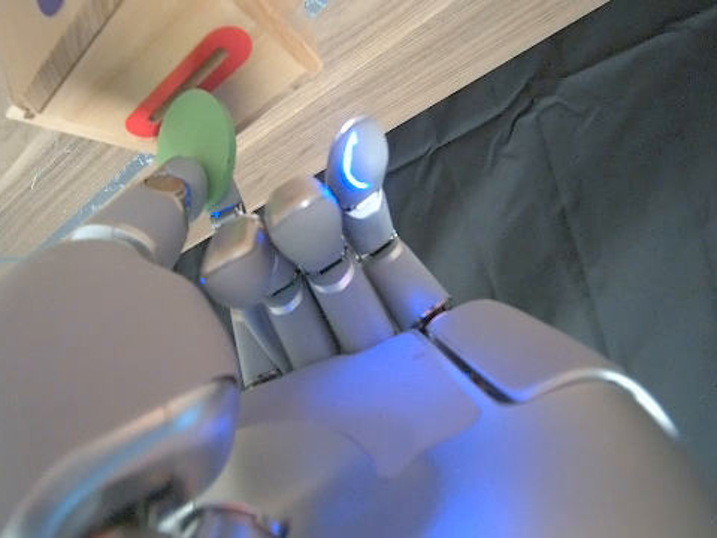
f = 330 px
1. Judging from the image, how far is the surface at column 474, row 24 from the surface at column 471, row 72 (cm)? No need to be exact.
Approximately 9 cm.
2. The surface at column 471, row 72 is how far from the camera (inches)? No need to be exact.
Approximately 17 in.
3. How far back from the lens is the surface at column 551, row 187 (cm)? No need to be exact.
Approximately 44 cm.
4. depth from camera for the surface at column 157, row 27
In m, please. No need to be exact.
Approximately 0.10 m.
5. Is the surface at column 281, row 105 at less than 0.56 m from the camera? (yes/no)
Yes.
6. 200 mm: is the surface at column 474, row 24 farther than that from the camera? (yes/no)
Yes.
